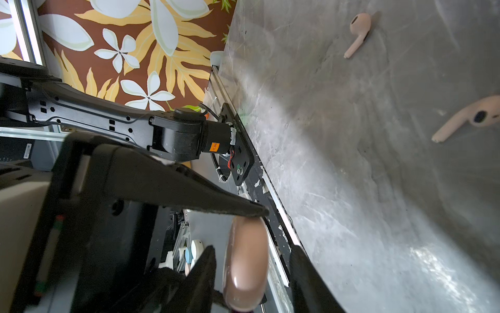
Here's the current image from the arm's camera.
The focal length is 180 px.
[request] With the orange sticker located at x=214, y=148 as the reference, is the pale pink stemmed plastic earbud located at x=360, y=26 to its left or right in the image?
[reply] right
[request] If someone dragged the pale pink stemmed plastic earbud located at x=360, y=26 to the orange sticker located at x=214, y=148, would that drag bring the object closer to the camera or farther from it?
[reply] farther
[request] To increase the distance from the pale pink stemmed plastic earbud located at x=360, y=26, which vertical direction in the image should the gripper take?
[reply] down
